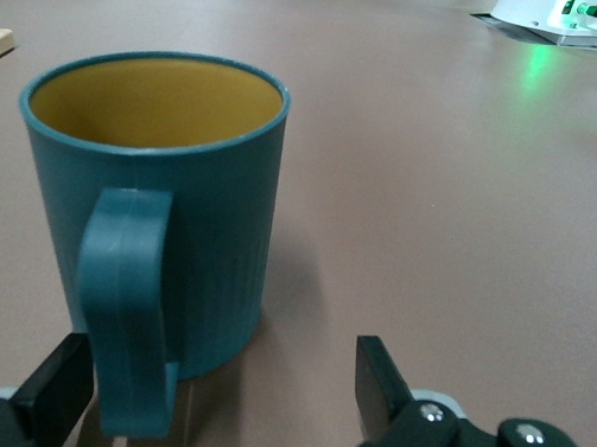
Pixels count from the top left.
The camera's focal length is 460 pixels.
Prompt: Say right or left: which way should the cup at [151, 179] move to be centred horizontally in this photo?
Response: Right

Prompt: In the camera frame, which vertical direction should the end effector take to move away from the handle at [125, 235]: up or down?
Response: Down

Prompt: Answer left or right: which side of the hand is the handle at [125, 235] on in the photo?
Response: Left

